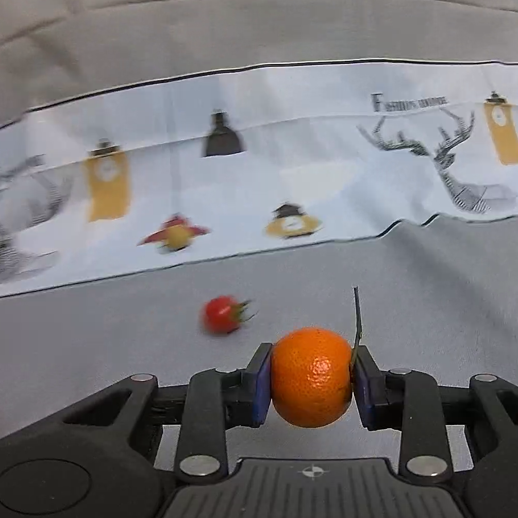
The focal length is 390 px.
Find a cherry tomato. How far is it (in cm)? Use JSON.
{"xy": [221, 317], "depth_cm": 29.1}
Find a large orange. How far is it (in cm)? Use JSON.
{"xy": [311, 361], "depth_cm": 12.3}
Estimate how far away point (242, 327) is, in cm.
30.2
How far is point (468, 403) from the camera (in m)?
0.09
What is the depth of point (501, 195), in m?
0.49
